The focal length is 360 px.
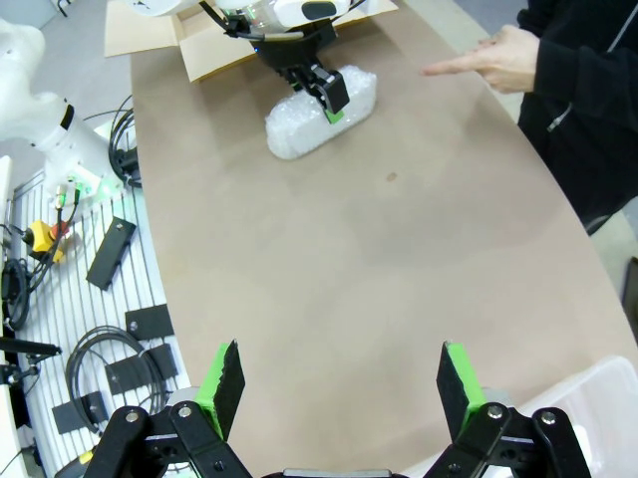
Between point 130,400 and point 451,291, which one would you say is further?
point 130,400

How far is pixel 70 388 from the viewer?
55.2 centimetres

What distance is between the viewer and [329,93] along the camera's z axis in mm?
377

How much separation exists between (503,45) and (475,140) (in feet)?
0.560

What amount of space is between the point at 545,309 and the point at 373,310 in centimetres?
23.7

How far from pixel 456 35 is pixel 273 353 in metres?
1.947

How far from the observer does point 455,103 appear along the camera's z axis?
1.726ft

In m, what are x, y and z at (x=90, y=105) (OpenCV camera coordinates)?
(-1.461, -0.908, 1.854)

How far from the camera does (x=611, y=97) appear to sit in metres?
0.307

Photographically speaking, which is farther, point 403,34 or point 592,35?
point 403,34

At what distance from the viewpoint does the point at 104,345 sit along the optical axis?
598mm

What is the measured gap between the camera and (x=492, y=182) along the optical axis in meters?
0.475

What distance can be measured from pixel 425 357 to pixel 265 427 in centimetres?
21.4

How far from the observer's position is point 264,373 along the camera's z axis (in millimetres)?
424

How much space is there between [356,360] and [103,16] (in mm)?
3442

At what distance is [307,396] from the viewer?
41.0 centimetres

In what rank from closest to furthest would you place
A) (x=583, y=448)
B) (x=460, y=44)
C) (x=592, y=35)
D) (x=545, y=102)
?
(x=583, y=448), (x=592, y=35), (x=545, y=102), (x=460, y=44)

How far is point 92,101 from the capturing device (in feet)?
6.111

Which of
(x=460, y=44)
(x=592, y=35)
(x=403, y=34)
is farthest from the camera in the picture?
(x=460, y=44)

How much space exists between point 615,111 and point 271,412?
582 millimetres

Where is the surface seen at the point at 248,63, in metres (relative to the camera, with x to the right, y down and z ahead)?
(-0.130, -0.341, 0.601)

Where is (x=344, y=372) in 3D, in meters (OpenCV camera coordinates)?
(0.031, 0.152, 0.416)

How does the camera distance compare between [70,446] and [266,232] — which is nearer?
[266,232]
